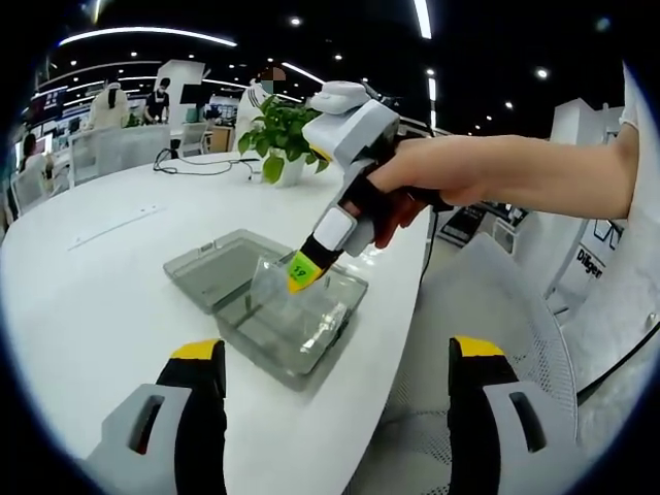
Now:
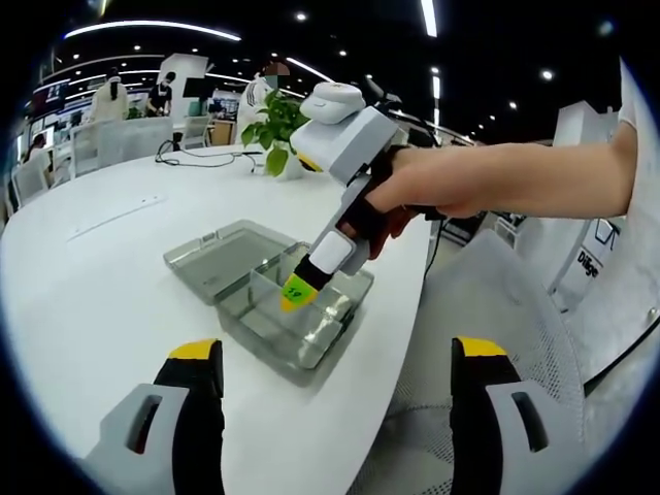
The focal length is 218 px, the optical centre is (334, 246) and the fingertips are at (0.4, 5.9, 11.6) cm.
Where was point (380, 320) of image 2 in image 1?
[374, 325]
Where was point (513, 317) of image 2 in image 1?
[508, 320]
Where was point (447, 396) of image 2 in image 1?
[443, 401]
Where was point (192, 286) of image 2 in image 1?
[191, 295]
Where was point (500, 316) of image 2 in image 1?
[496, 319]
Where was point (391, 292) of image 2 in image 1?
[386, 297]
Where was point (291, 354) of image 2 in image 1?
[287, 360]
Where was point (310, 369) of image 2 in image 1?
[306, 374]
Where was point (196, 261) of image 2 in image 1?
[195, 271]
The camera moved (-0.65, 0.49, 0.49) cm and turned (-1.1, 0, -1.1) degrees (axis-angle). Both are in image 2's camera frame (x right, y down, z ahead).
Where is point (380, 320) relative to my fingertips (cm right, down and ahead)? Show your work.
Same point in image 1: (374, 325)
Lens distortion: small
With the camera's turn undone = (374, 325) rotated by (1.1, 0, 1.1) degrees = (372, 321)
Shift in x = 372 - 380 = -8 px, too small to triangulate
Depth by eye ≈ 27.1 cm
Right of the camera ≈ 5.9 cm
Down from the camera ≈ 9.7 cm
From the fingertips = (right, down, depth) - fingertips = (5.9, 9.7, 27.1) - (0.4, 5.9, 11.6) = (5.5, 3.8, 15.5) cm
Would the fingertips close on that exact spot? no
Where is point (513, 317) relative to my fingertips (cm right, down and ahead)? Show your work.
Same point in image 1: (508, 320)
Lens distortion: too large to triangulate
Depth by eye ≈ 17.1 cm
Right of the camera ≈ 19.7 cm
Down from the camera ≈ 7.8 cm
From the fingertips = (right, down, depth) - fingertips = (19.7, 7.8, 17.1) - (0.4, 5.9, 11.6) = (19.3, 1.9, 5.5) cm
Would the fingertips close on that exact spot? no
